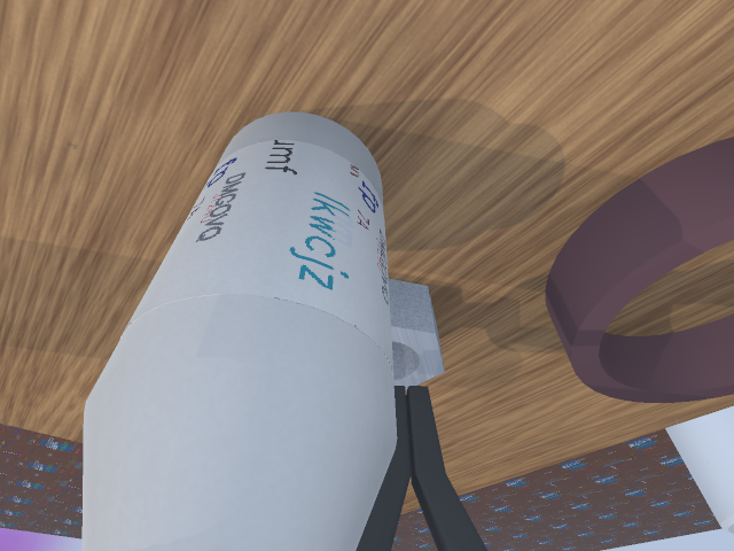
the surface at [563, 286] distance from viewpoint (centimeters) ... 12
est. distance the surface at [627, 269] to the bottle at [254, 361] (centimeters) ... 9
real distance the surface at [437, 210] to the surface at [380, 335] (centimeters) ... 6
camera depth of the bottle at [254, 361] (centimeters) ... 4
range to the surface at [380, 335] (centimeters) ... 6
distance camera to the surface at [68, 169] (centimeters) ... 10
